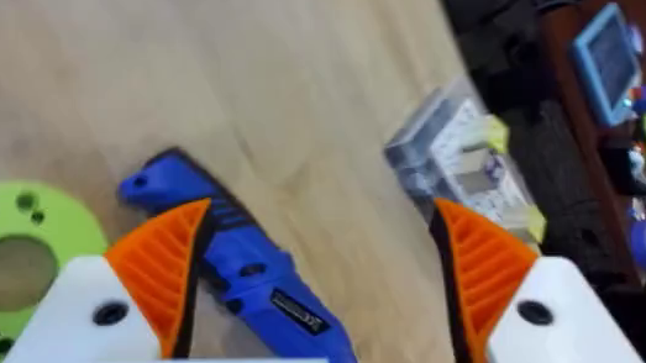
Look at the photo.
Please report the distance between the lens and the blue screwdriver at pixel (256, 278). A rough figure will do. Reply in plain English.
The blue screwdriver at pixel (256, 278) sits 27 cm from the camera.
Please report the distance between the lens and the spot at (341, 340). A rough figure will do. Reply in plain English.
The spot at (341, 340) sits 29 cm from the camera.
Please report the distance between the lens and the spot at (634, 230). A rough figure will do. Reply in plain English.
The spot at (634, 230) sits 101 cm from the camera.
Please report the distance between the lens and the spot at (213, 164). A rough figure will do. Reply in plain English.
The spot at (213, 164) sits 31 cm from the camera.
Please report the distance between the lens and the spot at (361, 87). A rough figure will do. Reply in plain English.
The spot at (361, 87) sits 41 cm from the camera.
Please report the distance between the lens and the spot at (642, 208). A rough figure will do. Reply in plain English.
The spot at (642, 208) sits 105 cm from the camera.
